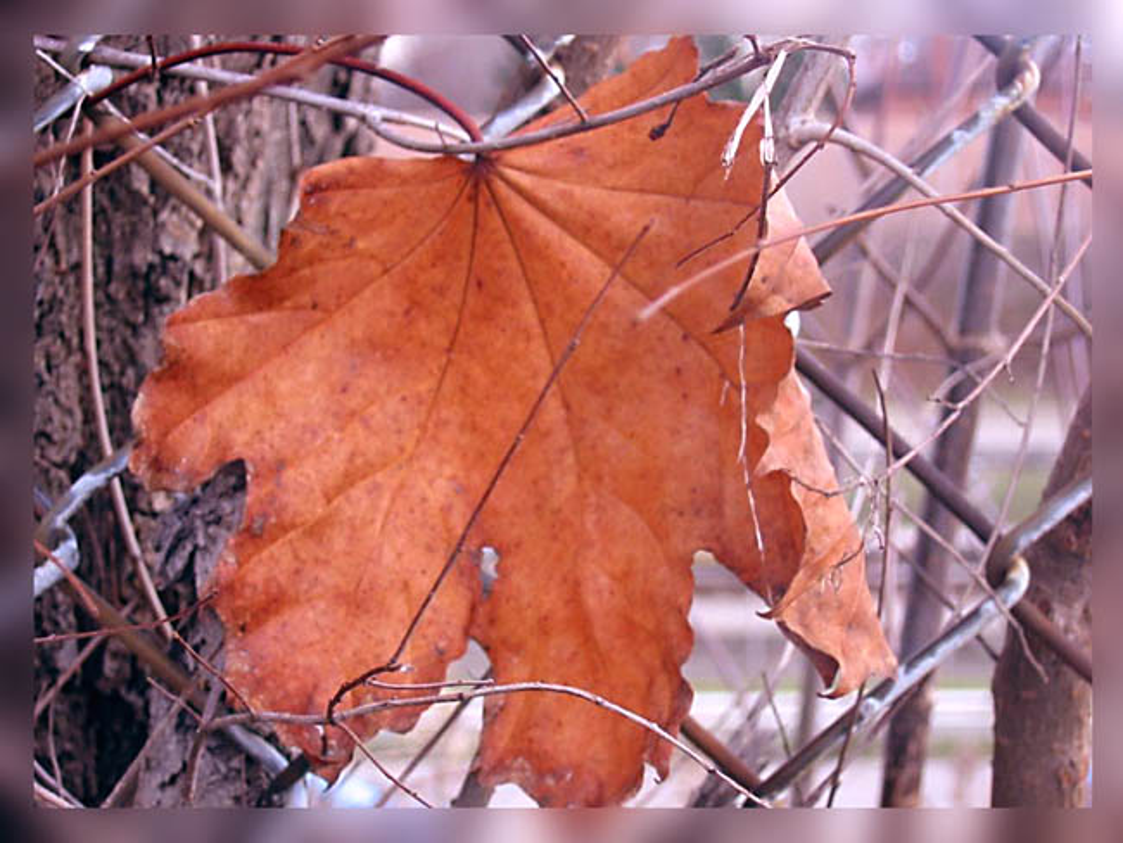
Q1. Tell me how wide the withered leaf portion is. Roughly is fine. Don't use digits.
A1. fourteen centimetres

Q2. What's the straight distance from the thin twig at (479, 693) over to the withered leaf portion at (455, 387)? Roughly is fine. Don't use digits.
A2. eight centimetres

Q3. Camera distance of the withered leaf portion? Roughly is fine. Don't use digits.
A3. thirty-three centimetres

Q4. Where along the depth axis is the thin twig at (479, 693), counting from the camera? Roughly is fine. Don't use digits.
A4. twenty-eight centimetres

